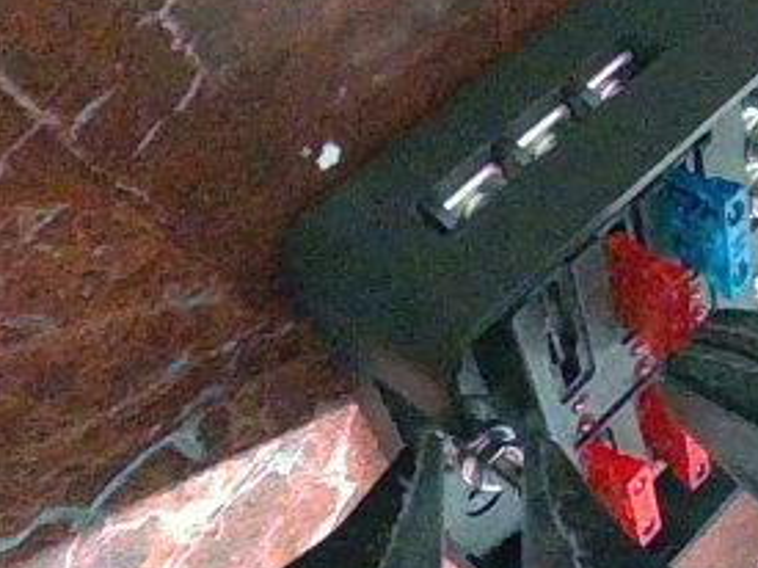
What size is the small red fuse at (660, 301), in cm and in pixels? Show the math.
Actual size ≈ 1.6 cm
Edges: (606, 247), (692, 333)
Size in the image = √((692 - 606)² + (333 - 247)²) = 122 px
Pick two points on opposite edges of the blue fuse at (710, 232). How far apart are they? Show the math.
Actual size ≈ 1.2 cm
Edges: (654, 232), (748, 232)
Size in the image = 748 - 654 = 94 px
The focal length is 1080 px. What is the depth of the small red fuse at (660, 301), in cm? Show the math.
Depth = focal length · actual size / size in the image = 1080 · 1.6 / 122 = 14.2 cm
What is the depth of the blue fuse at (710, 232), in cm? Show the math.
Depth = focal length · actual size / size in the image = 1080 · 1.2 / 94 = 13.8 cm
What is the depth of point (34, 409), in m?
0.120
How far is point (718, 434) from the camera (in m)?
0.133
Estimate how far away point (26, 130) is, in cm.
10.4
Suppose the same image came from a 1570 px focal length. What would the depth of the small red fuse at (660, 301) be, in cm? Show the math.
Depth = focal length · actual size / size in the image = 1570 · 1.6 / 122 = 20.6 cm
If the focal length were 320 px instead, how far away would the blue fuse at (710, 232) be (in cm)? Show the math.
Depth = focal length · actual size / size in the image = 320 · 1.2 / 94 = 4.1 cm
